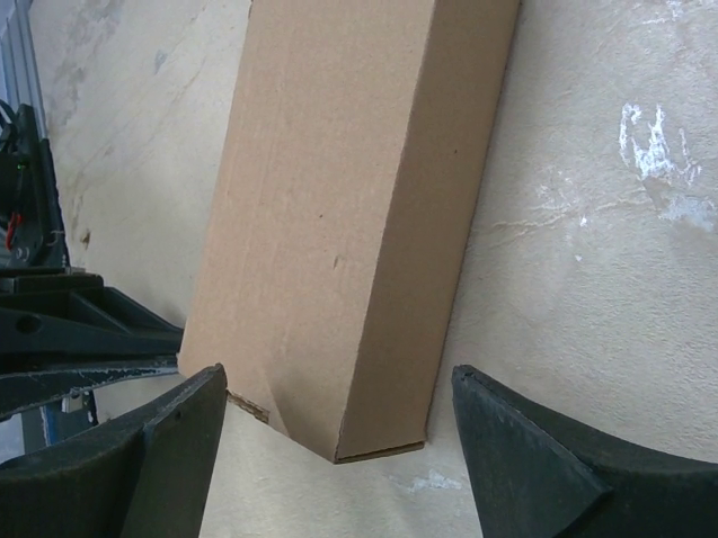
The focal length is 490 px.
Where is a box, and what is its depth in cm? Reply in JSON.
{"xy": [371, 75], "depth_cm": 15.1}
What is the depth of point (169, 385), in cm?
29.6
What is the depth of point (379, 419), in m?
0.16
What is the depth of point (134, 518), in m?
0.08
